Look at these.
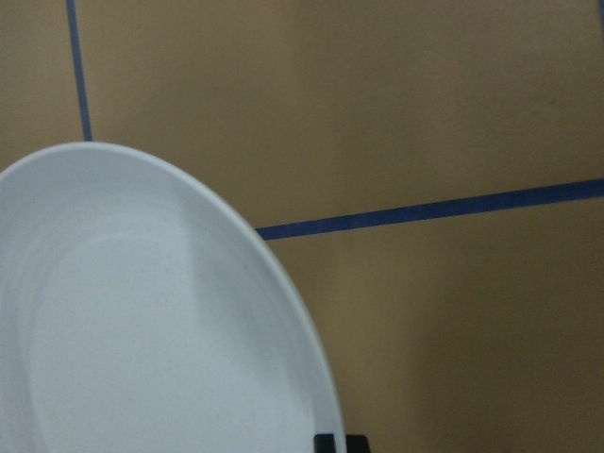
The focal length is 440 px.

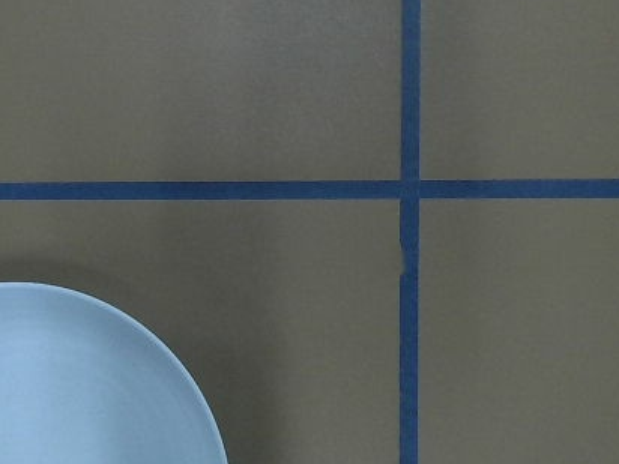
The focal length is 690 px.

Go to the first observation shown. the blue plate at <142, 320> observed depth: 185 mm
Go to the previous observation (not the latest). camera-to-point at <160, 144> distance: 349 mm
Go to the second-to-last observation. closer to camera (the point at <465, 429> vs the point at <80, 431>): The point at <80, 431>
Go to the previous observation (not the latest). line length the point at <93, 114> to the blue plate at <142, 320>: 261 mm
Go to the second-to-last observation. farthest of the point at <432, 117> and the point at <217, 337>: The point at <432, 117>
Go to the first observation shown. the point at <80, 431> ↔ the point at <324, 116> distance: 225 mm
